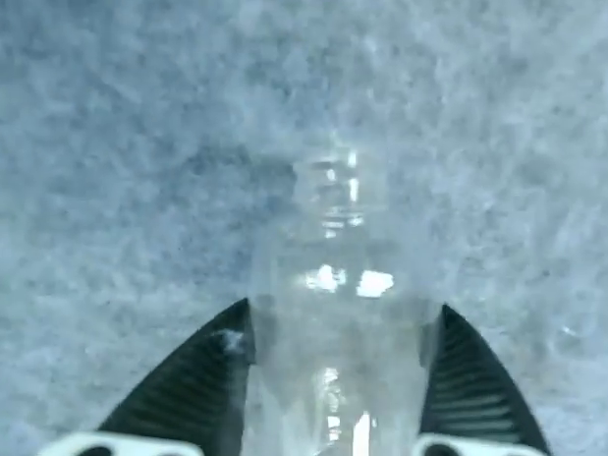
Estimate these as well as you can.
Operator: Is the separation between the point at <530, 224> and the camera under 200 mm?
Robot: yes
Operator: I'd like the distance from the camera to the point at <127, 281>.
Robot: 12.4 cm
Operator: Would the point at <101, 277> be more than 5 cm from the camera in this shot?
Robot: yes
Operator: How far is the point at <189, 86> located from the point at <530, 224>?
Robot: 8.7 cm
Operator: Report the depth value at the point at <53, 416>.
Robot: 15.0 cm
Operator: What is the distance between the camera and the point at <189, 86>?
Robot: 10.0 cm
